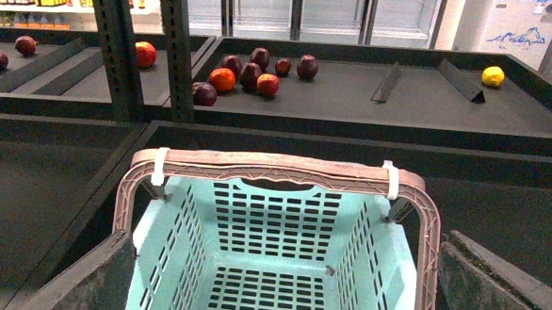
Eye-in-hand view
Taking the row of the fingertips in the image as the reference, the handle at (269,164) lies above it.
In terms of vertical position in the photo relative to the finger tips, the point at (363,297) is further down.
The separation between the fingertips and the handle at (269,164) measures 23 cm.
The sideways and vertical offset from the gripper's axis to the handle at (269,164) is 1 cm right and 10 cm down.
